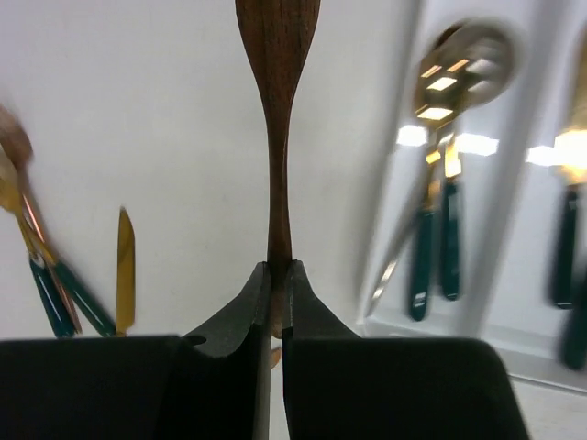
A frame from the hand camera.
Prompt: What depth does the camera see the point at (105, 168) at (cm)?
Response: 29.2

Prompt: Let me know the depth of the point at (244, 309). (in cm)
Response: 9.4

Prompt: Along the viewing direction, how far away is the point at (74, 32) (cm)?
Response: 27.7

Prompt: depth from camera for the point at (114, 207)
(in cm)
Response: 29.7

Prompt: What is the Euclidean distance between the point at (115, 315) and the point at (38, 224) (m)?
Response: 0.102

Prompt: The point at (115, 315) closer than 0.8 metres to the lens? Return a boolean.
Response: true

